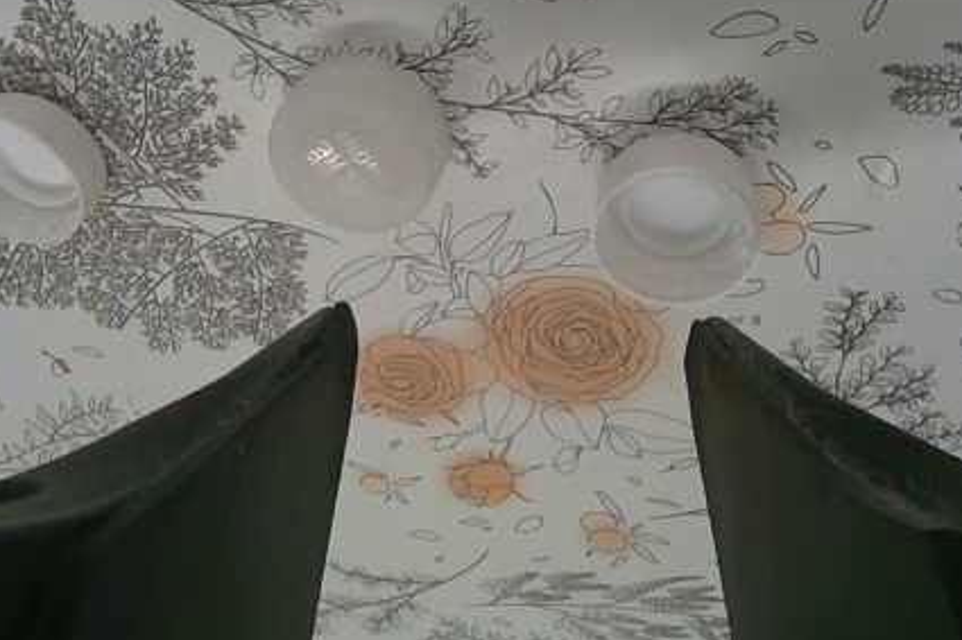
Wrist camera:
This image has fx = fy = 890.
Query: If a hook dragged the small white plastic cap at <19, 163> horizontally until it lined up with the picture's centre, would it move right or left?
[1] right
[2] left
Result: 1
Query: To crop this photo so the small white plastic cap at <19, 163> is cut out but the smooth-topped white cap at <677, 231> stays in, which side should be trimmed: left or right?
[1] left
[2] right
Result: 1
